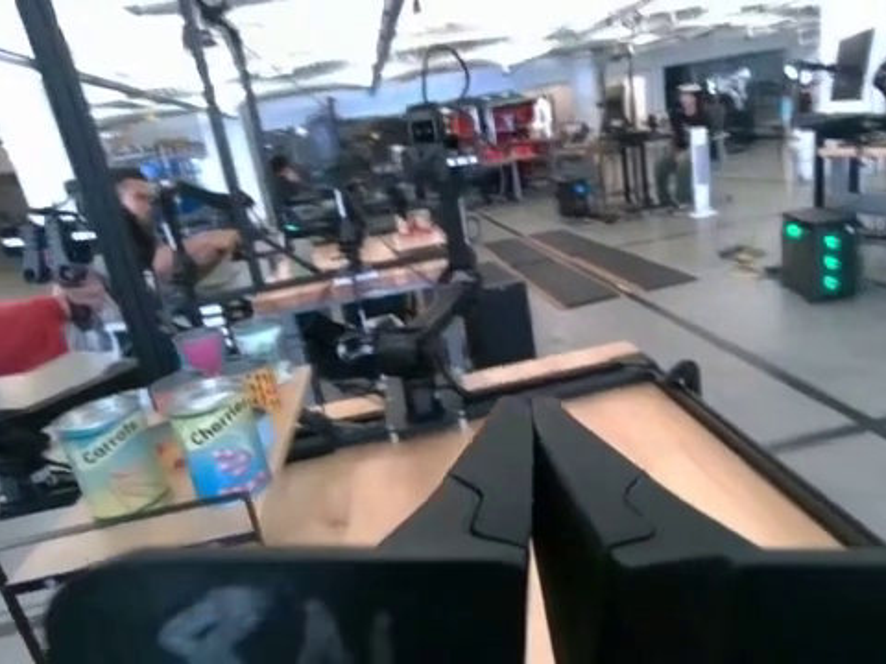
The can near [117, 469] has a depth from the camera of 51.4 centimeters.
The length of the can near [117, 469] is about 10.3 centimeters.
